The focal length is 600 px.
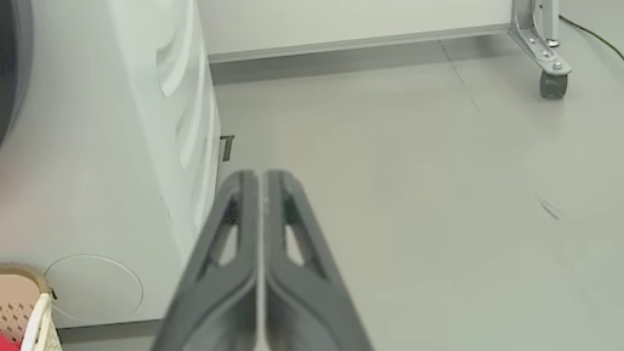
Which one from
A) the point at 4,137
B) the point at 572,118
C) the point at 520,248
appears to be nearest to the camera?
the point at 4,137

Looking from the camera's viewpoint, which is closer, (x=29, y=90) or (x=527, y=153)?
(x=29, y=90)

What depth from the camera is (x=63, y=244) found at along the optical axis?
1.895 ft

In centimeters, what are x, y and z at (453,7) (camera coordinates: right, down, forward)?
(25.3, -30.7, 113.9)

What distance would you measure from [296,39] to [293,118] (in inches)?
6.72

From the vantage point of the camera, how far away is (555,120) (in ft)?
3.219

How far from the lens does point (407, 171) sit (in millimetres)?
904

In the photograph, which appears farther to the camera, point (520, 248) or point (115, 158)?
point (520, 248)

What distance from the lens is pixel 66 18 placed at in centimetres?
45.8

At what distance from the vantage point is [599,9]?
4.431ft

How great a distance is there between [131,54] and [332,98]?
0.668 m

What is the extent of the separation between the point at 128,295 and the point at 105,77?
255 millimetres

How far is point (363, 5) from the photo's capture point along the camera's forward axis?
112.4cm

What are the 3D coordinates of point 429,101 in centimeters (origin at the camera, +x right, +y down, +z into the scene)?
(20.0, -12.9, 108.4)

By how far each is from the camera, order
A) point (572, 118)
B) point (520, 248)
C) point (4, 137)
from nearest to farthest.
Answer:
point (4, 137) → point (520, 248) → point (572, 118)

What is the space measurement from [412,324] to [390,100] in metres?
0.534

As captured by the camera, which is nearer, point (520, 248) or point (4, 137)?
point (4, 137)

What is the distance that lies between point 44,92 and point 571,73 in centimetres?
92.5

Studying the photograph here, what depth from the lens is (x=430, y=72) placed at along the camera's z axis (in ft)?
3.864

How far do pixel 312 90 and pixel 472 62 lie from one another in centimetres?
31.1

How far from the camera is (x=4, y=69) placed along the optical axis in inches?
16.97

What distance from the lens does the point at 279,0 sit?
3.627ft

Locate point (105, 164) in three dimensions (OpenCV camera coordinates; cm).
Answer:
(-19.3, -1.0, 53.4)
